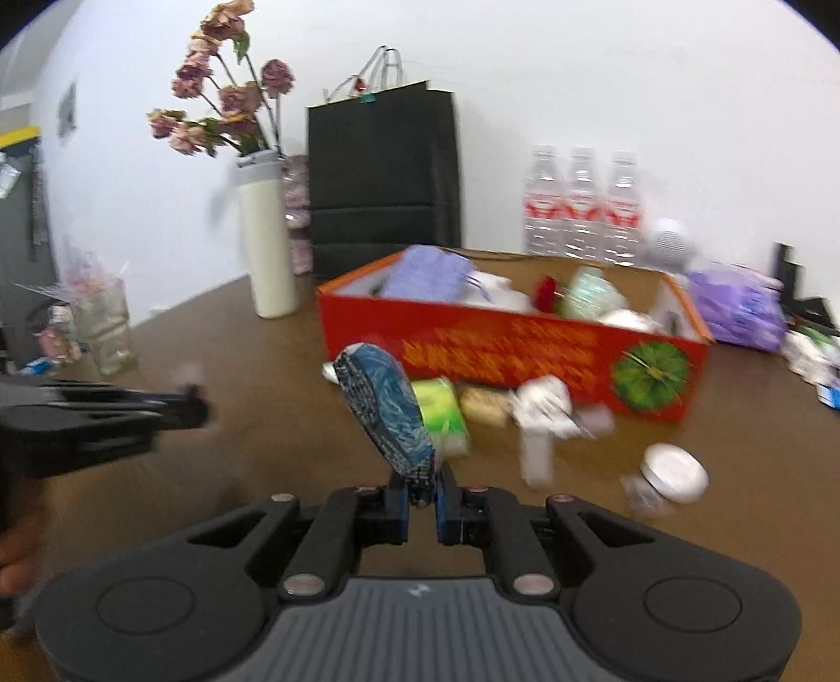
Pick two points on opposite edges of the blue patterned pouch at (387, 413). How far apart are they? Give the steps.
Real span ≈ 4.1 cm
Opposite edges: (357, 343), (415, 478)
Span in the image = √((415 − 357)² + (478 − 343)²) = 147 px
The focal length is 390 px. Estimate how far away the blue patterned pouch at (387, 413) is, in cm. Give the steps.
Depth = focal length × real span / span in the image = 390 × 4.1 / 147 = 10.9 cm
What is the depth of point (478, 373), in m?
0.305
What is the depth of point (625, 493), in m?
0.201
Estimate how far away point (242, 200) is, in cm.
42.7
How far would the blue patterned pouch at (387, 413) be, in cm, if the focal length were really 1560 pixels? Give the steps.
Depth = focal length × real span / span in the image = 1560 × 4.1 / 147 = 43.5 cm
